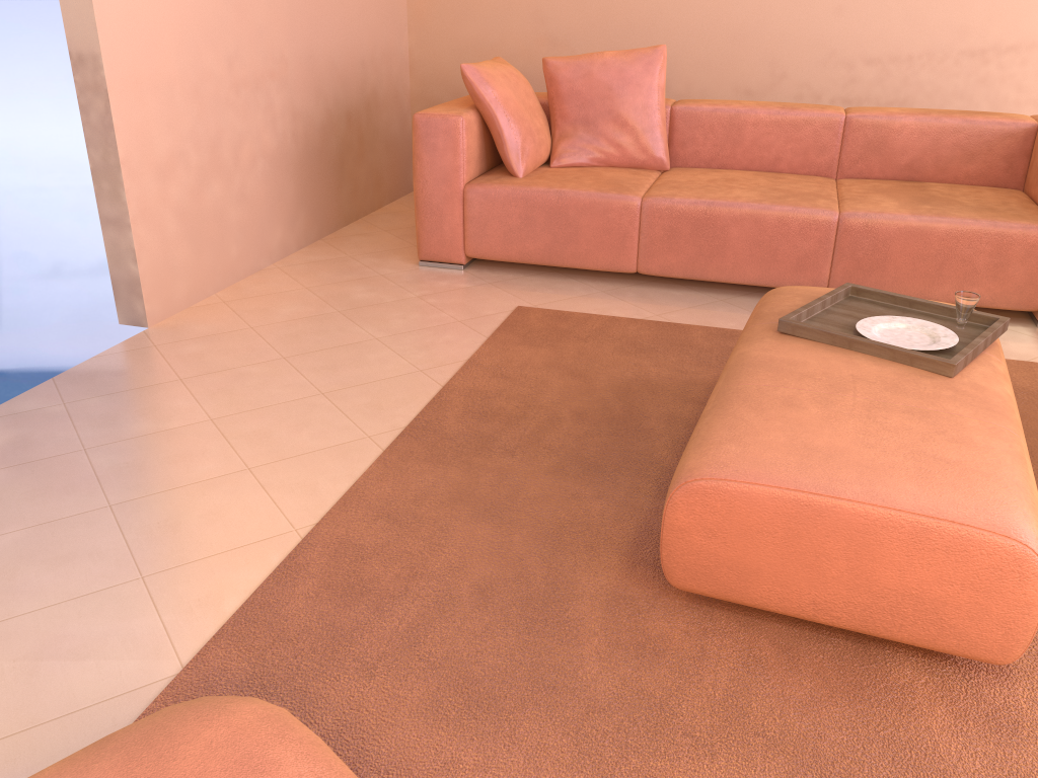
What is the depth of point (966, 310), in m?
2.283
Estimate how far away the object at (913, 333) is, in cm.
225.1
